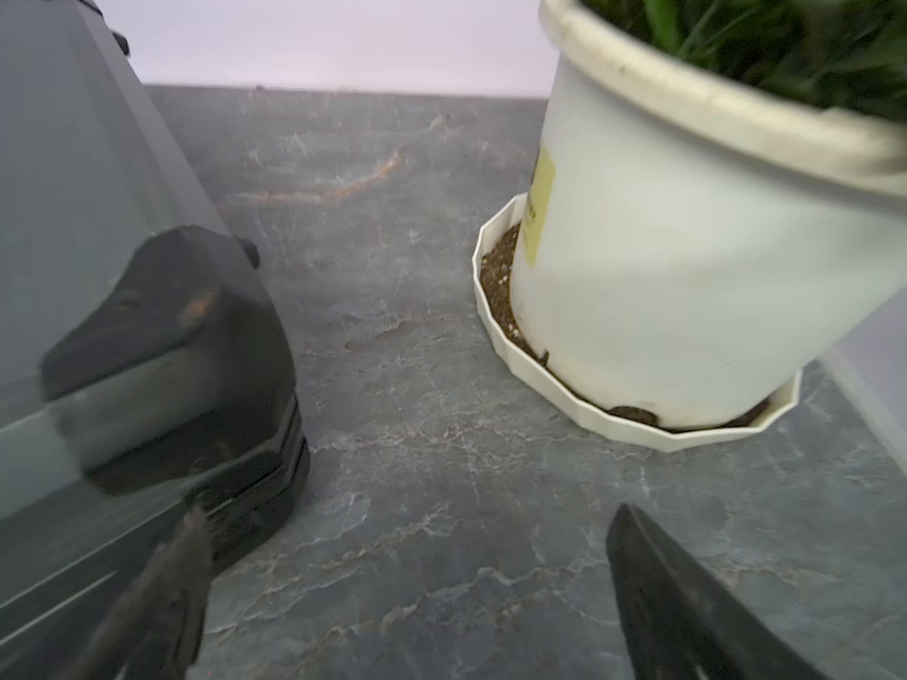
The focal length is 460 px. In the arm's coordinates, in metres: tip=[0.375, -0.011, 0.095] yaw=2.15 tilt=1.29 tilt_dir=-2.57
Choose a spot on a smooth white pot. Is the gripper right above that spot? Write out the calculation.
Smooth white pot: at (672, 245)
Spot straight below the gripper: (400, 642)
Error right in the picture ≈ 0.083 m
Error up in the picture ≈ 0.080 m
Picture right, in the arm's axes = (cos(yaw), sin(yaw)) = (cos(2.15), sin(2.15)) = (-0.547, 0.837)
Picture up, in the arm's axes = (-sin(yaw), cos(yaw)) = (-0.837, -0.547)
Move = error right · picture right + error up · picture up = 0.083 · (-0.547, 0.837) + 0.080 · (-0.837, -0.547) = (-0.112, 0.026) m
New position = tip + move = (0.375, -0.011) + (-0.112, 0.026) = (0.263, 0.015) m
Distance to move = √((-0.112)² + 0.026²) = 0.115 m
Lined up (within 0.02 m)? 0.115 ≥ 0.02, so no
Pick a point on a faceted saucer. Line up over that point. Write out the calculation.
Faceted saucer: at (636, 431)
Spot straight below the gripper: (400, 642)
Error right in the picture ≈ 0.097 m
Error up in the picture ≈ 0.066 m
Picture right, in the arm's axes = (cos(yaw), sin(yaw)) = (cos(2.15), sin(2.15)) = (-0.547, 0.837)
Picture up, in the arm's axes = (-sin(yaw), cos(yaw)) = (-0.837, -0.547)
Move = error right · picture right + error up · picture up = 0.097 · (-0.547, 0.837) + 0.066 · (-0.837, -0.547) = (-0.108, 0.045) m
New position = tip + move = (0.375, -0.011) + (-0.108, 0.045) = (0.267, 0.034) m
Distance to move = √((-0.108)² + 0.045²) = 0.117 m
Lined up before the move (within 0.02 m)? 0.117 ≥ 0.02, so no
